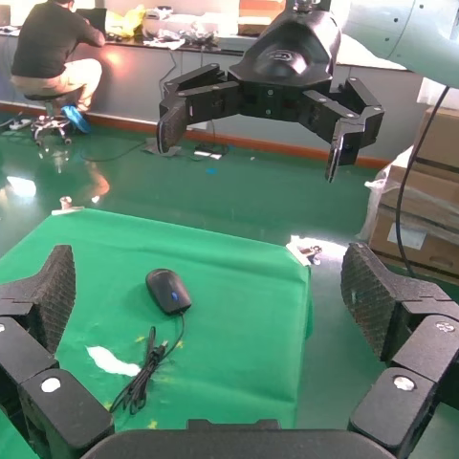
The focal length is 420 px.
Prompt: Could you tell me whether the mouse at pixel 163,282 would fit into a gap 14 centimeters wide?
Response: yes

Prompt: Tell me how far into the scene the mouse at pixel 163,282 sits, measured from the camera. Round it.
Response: That's 74 centimeters.

